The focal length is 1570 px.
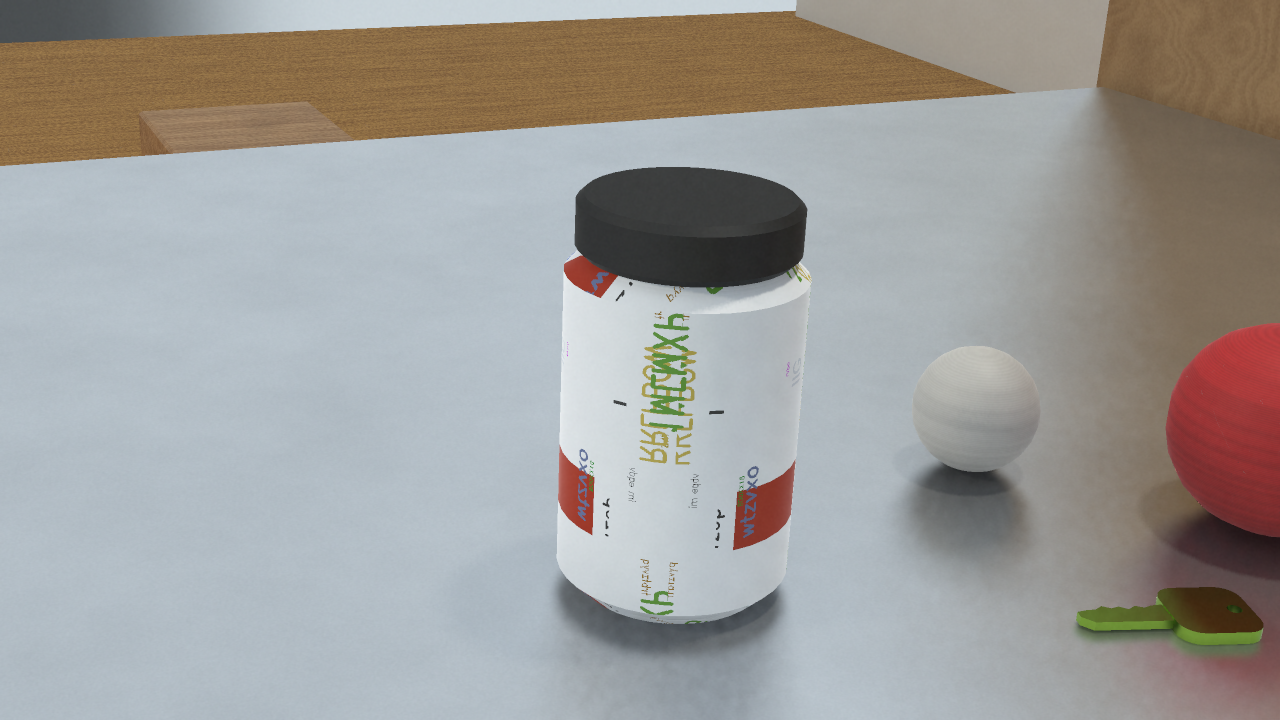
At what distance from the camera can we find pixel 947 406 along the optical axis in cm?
48.0

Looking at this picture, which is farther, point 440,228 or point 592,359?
point 440,228

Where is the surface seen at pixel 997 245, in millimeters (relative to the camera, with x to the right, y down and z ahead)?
(166, -53, 728)

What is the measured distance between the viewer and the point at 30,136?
342.4 centimetres

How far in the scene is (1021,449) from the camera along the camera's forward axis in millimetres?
486

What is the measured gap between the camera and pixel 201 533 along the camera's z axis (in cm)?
44.1

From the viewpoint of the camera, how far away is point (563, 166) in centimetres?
82.7

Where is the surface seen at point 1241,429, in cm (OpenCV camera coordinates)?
(16.8, 1.9, 44.0)

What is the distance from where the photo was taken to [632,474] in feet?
1.269

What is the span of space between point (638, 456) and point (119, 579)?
5.72 inches

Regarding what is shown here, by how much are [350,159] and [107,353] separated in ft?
0.930

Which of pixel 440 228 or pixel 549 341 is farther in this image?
pixel 440 228

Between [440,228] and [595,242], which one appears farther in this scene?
[440,228]

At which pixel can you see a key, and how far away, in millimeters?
(1185, 616), 414 millimeters

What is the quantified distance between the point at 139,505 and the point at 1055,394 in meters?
0.314

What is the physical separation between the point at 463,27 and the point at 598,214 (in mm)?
4639

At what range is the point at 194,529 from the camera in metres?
0.443

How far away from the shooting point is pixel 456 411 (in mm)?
527
